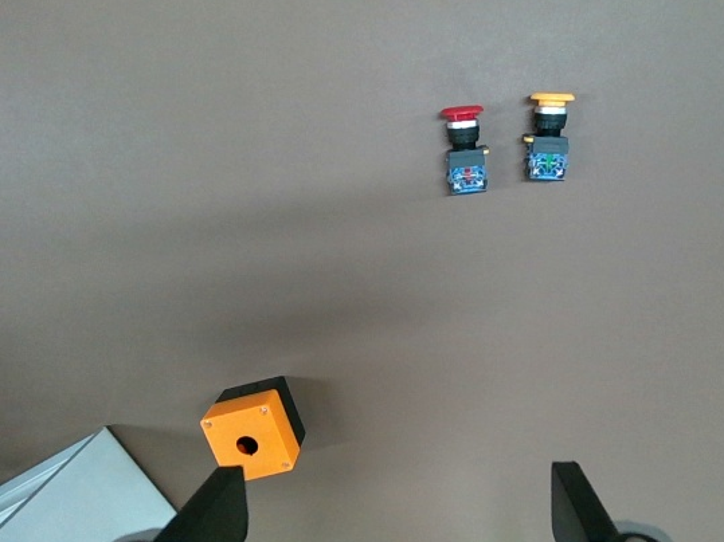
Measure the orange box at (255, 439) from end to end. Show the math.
Actual size ≈ 9.7 cm
Edge pixels: (240, 386), (266, 477)
Size in pixels = √((266 − 240)² + (477 − 386)²) = 95 px
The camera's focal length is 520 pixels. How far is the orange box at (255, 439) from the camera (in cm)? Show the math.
Distance from the camera = focal length × actual size / size in pixels = 520 × 9.7 / 95 = 53.1 cm
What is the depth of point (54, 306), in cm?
53.5
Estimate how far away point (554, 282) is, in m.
0.537
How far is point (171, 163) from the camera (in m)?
0.496
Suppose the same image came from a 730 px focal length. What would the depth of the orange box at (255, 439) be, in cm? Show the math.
Distance from the camera = focal length × actual size / size in pixels = 730 × 9.7 / 95 = 74.5 cm
